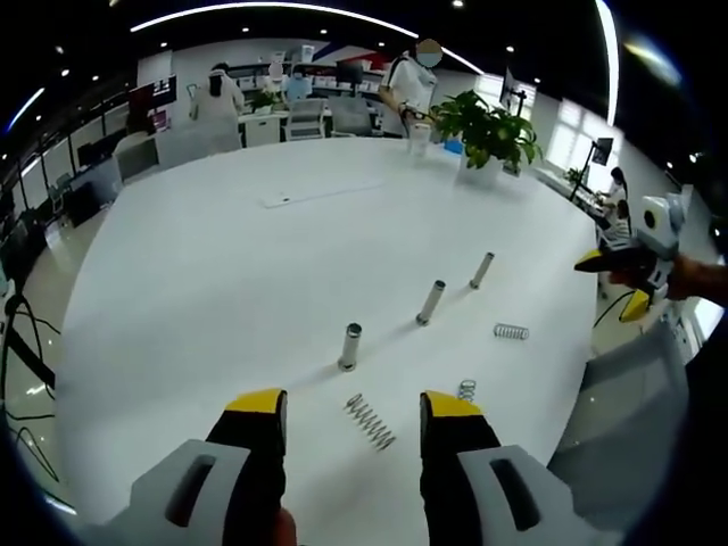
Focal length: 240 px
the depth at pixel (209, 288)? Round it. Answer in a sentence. Pixel (209, 288) has a depth from the camera of 26 centimetres.
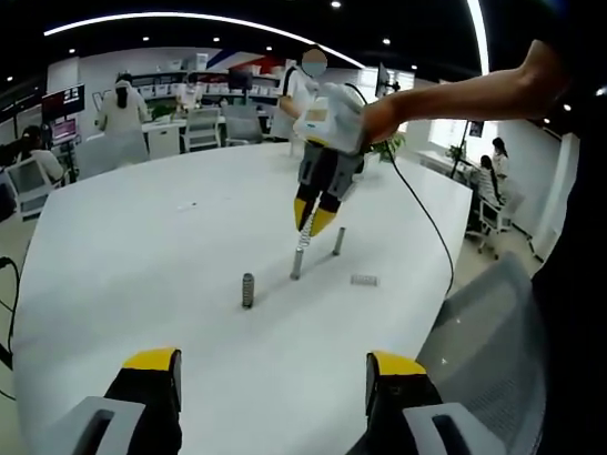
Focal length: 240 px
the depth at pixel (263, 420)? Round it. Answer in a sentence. Pixel (263, 420) has a depth from the camera of 18 centimetres.
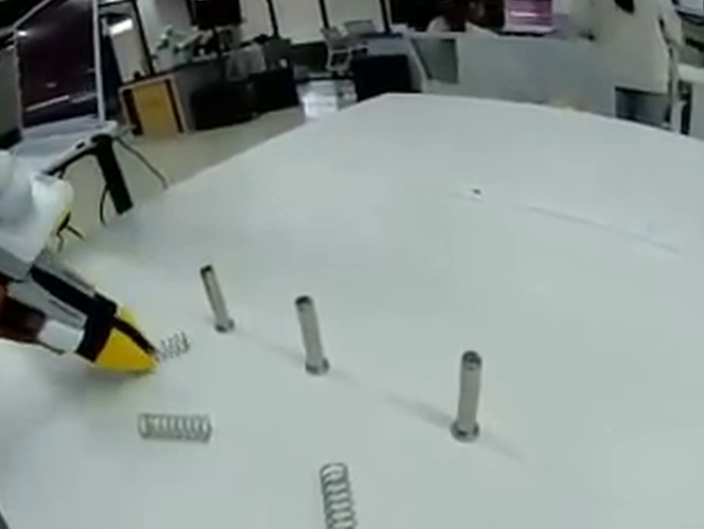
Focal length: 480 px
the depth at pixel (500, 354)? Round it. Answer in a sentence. Pixel (500, 354) has a depth from the camera of 33 centimetres.
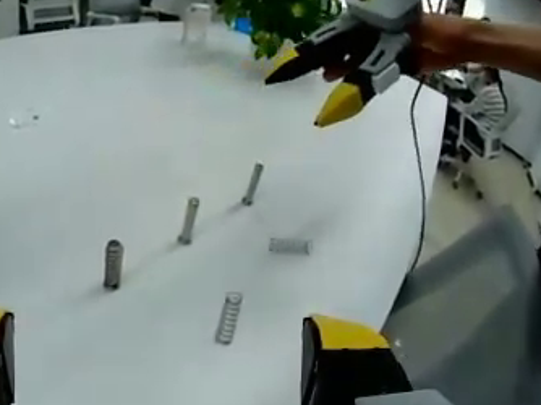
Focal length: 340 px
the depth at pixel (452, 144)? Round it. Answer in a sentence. Pixel (452, 144) has a depth from the camera of 291 centimetres.
